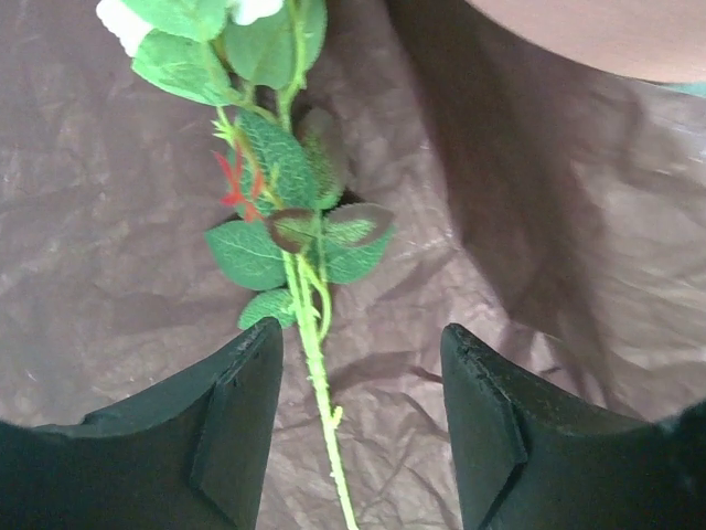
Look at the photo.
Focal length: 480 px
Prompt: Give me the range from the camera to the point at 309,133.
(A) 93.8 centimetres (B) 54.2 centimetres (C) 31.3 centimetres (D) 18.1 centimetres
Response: D

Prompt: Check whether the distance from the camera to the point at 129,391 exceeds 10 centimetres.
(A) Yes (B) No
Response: A

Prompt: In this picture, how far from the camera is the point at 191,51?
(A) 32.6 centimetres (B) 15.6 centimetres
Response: B

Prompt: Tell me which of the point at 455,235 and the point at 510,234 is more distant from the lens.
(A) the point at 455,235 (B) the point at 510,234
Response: A

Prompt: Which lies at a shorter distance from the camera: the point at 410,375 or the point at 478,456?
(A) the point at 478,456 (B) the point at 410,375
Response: A

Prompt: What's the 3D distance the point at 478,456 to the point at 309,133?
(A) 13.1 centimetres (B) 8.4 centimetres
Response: A

